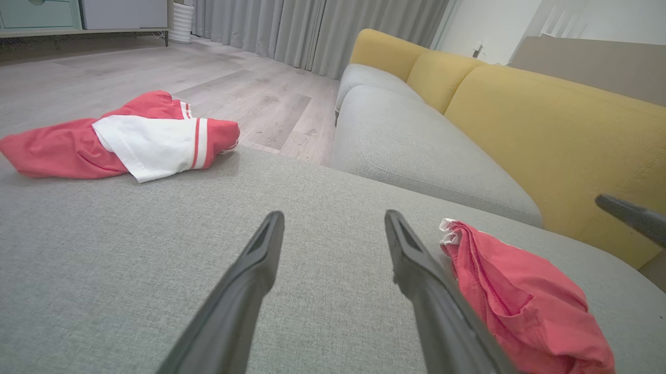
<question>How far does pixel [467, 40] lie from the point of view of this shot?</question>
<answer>2.231 meters from the camera.</answer>
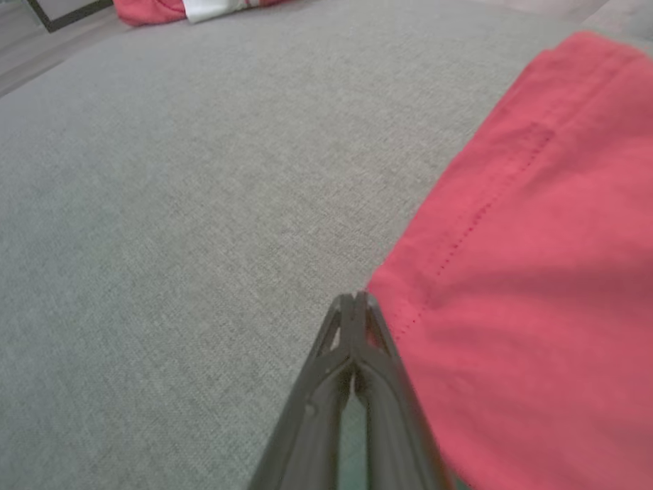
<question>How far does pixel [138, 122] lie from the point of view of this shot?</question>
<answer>0.243 meters from the camera.</answer>
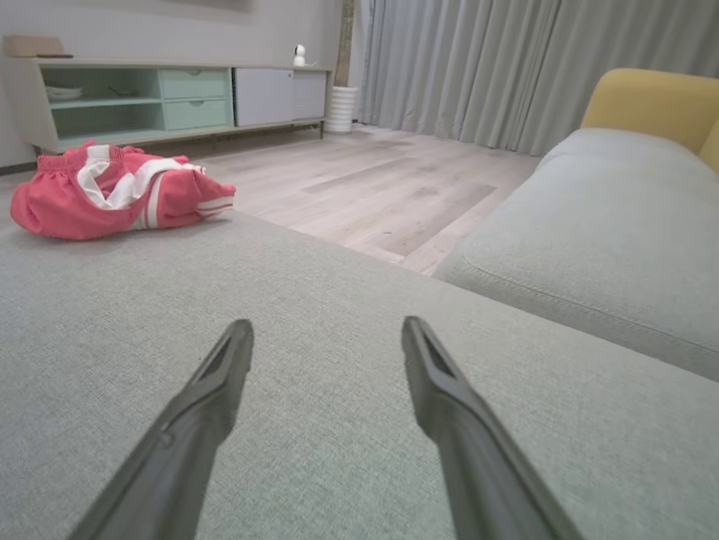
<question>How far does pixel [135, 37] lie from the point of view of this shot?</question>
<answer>1.932 meters from the camera.</answer>
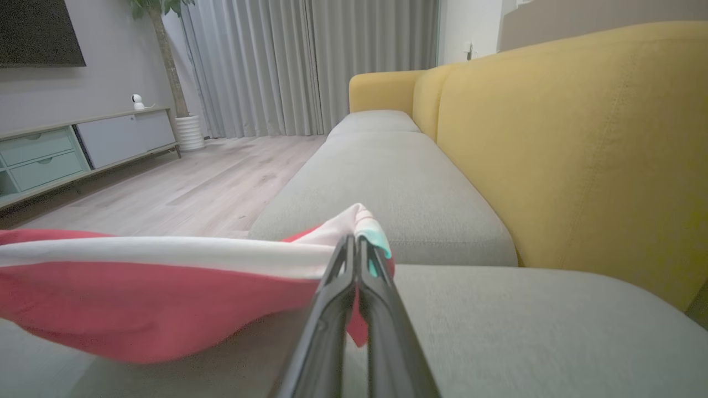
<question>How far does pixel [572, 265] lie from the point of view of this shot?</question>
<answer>0.460 meters from the camera.</answer>
